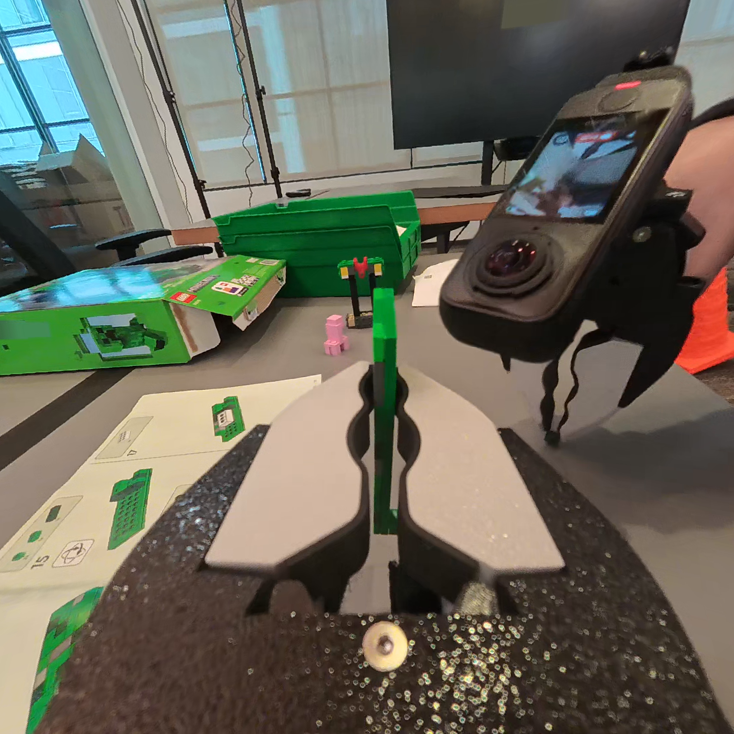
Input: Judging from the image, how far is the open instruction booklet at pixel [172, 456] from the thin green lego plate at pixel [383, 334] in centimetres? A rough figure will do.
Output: 25
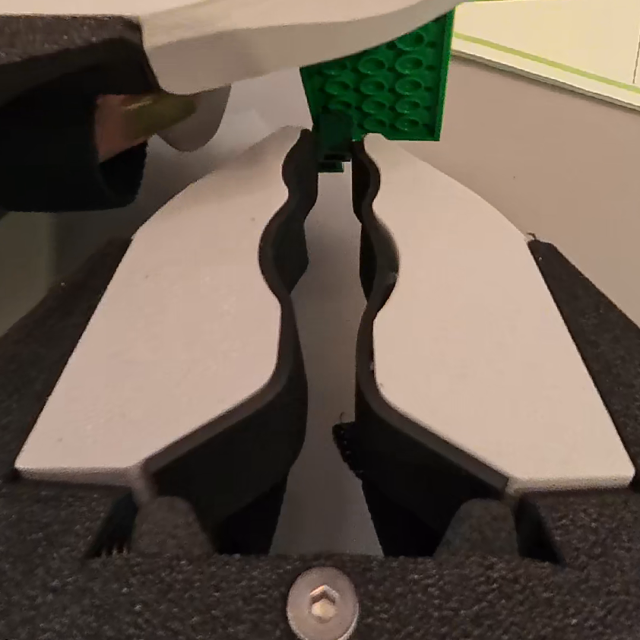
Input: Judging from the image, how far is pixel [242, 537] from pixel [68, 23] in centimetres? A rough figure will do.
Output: 14
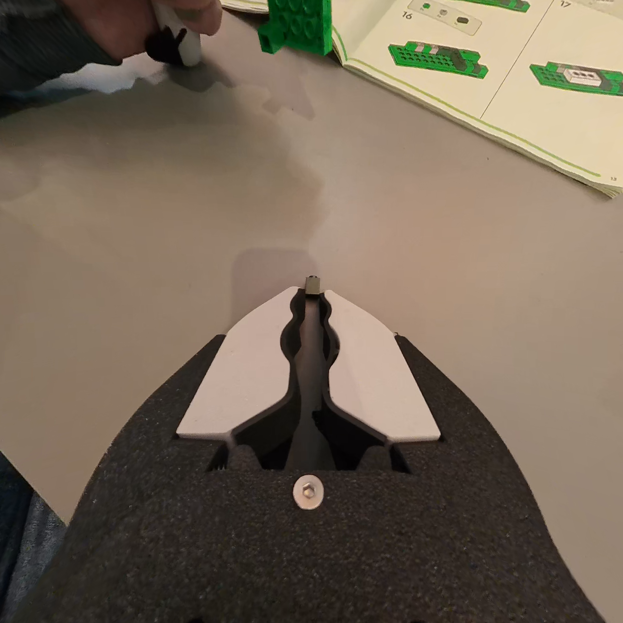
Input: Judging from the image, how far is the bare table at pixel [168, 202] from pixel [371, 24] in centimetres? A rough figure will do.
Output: 20
